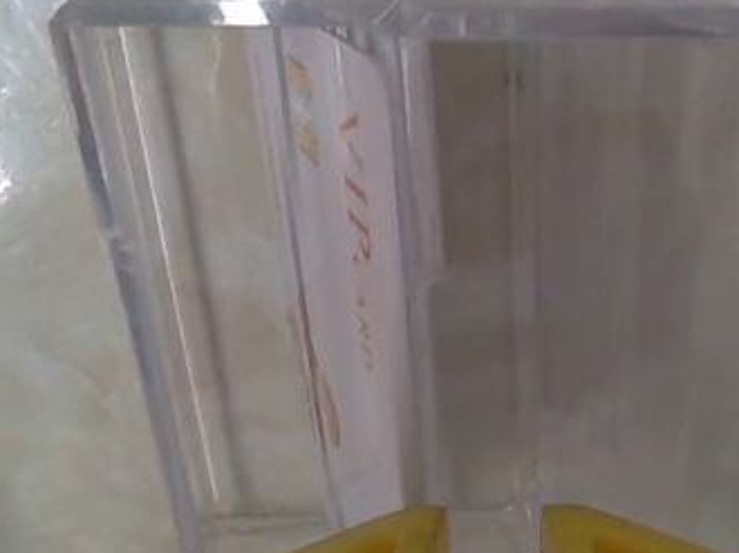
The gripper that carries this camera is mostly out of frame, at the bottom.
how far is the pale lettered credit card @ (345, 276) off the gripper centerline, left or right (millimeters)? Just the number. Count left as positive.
23
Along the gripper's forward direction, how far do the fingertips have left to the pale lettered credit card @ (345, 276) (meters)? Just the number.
0.053
